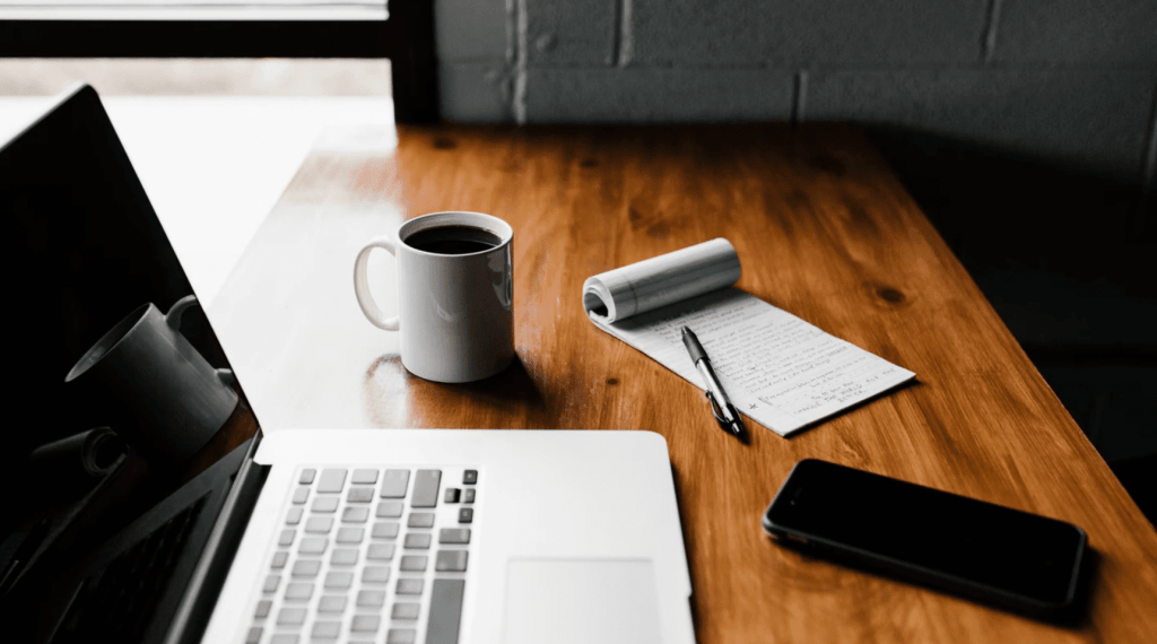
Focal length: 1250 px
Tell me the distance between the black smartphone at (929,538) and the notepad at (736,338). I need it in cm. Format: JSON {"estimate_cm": 20.6}
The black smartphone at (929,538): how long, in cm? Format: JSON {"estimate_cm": 14.1}
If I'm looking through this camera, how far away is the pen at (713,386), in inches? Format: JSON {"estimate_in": 26.6}
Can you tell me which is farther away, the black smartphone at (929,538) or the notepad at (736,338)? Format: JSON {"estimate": "notepad"}
